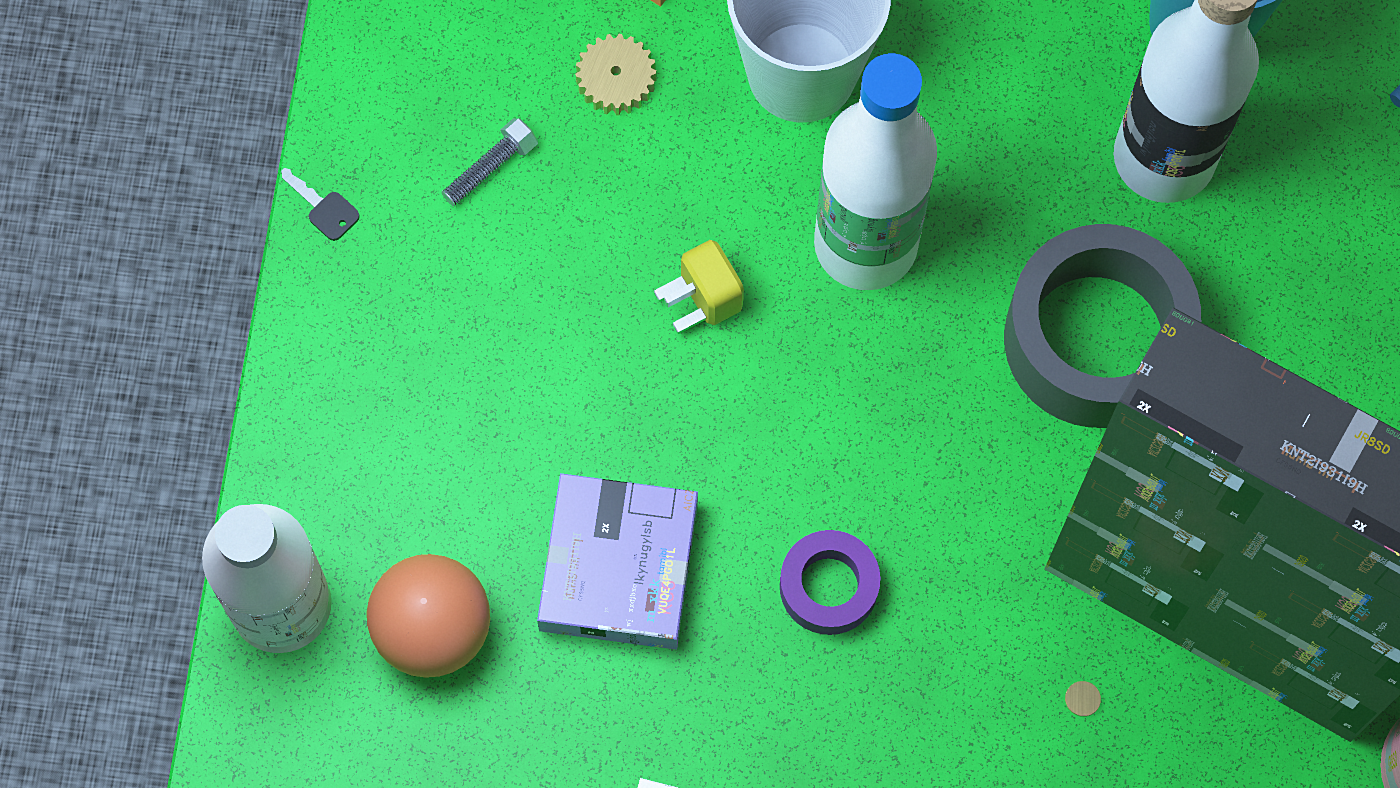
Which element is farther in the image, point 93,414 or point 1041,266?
point 93,414

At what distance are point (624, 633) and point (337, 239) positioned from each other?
0.290 meters

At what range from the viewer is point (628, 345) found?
69.78 inches

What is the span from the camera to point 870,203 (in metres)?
1.654

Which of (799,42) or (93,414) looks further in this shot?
(93,414)

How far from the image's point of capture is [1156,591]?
1657mm

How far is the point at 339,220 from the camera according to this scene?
179.1 centimetres

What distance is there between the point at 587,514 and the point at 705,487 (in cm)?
7.4

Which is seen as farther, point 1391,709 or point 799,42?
point 799,42

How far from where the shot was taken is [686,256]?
1.746 m

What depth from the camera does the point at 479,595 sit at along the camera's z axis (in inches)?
66.04

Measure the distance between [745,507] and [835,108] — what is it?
0.243 m

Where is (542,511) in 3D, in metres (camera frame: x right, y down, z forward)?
(-0.088, 0.066, 1.743)

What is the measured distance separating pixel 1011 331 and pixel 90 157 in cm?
123.4

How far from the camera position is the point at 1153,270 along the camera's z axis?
5.711 ft

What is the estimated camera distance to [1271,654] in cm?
164.4

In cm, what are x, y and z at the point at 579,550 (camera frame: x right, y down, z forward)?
(-6.6, 8.6, 170.9)
